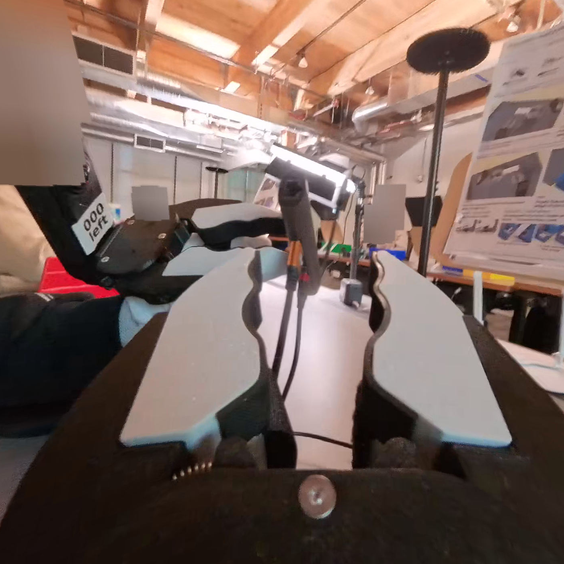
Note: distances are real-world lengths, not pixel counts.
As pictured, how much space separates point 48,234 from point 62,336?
0.328ft

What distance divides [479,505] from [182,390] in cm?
5.9

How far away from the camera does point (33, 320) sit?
0.978 ft

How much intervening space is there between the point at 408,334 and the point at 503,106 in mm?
697

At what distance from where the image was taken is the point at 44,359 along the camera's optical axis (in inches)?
11.44

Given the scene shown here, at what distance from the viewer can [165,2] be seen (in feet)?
12.684

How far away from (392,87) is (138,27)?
311.2cm

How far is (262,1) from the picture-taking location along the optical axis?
3.591 metres

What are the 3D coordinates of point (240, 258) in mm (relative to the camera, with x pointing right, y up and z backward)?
(-14, 9, -120)

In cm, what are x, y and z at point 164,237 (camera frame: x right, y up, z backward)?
(-8.3, 3.3, -24.7)

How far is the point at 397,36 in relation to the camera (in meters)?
3.584

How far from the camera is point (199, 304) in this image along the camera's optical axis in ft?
0.324

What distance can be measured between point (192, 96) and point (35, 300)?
504.3 centimetres

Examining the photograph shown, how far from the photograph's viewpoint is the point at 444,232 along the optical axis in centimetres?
60.7

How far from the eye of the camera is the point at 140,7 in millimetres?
3934

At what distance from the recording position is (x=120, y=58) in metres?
4.043

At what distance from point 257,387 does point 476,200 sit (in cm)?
63.5

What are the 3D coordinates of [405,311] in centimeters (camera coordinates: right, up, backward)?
(3.6, -0.9, -9.0)
